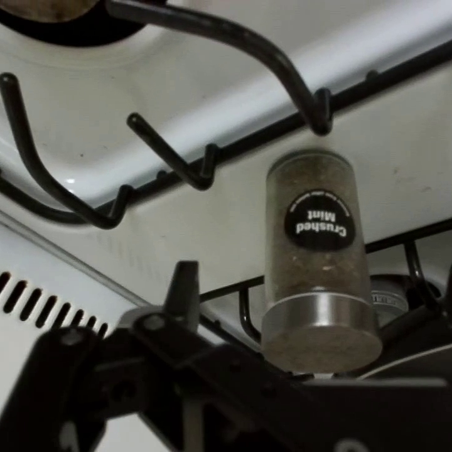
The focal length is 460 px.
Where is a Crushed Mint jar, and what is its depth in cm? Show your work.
Position in the image: (317, 250)
Opposite edges: (265, 270), (365, 254)
Apparent size = √((365 - 265)² + (270 - 254)²) = 101 px
Actual size ≈ 4.1 cm
Distance = focal length × actual size / apparent size = 460 × 4.1 / 101 = 18.7 cm
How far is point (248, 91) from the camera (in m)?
0.214
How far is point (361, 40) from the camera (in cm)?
18.8
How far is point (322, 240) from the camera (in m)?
0.179
